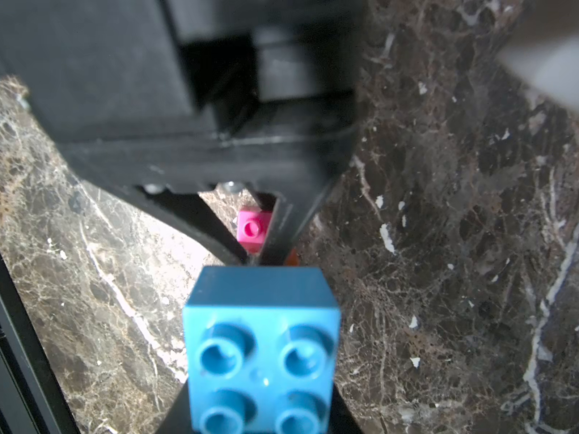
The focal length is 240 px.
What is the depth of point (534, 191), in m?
0.14
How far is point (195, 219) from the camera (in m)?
0.08
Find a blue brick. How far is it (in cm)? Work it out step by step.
Position in the image: (261, 315)
Endpoints: (186, 350), (336, 350)
Size in pixels = 336 − 186 = 150 px
True size ≈ 3.2 cm
Distance from the camera = focal length × true size ÷ size in pixels = 240 × 3.2 ÷ 150 = 5.1 cm
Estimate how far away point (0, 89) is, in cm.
13.9
